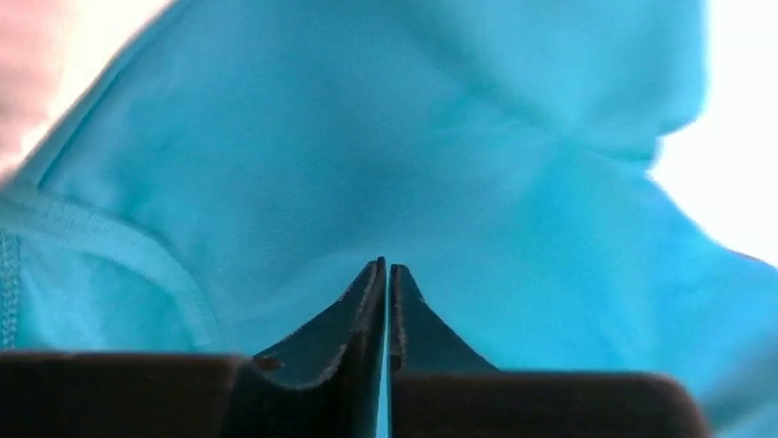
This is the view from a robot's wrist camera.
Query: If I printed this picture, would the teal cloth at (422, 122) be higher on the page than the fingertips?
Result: yes
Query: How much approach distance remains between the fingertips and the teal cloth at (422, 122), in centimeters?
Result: roughly 7 centimeters
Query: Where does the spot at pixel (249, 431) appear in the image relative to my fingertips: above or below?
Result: below
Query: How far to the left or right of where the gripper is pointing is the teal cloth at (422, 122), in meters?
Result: 0.01 meters right
